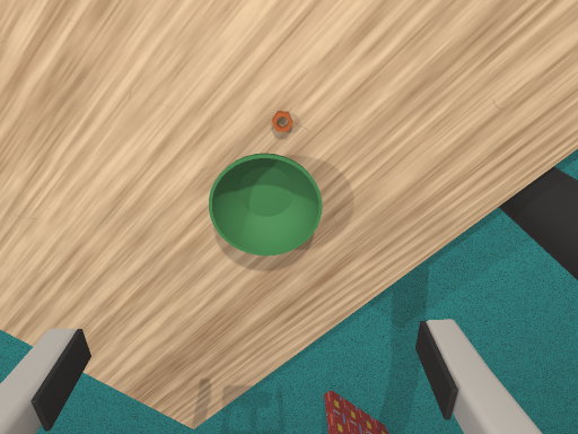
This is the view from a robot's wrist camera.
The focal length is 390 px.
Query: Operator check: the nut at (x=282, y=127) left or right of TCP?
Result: right
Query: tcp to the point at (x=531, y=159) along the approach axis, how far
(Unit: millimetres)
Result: 260 mm
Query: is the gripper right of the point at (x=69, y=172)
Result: yes
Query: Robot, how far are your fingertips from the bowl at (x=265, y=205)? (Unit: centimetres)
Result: 26.9 cm
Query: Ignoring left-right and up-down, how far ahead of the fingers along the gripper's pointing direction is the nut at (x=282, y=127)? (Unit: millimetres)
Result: 255 mm
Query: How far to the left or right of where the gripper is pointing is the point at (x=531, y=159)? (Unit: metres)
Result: right 0.246 m
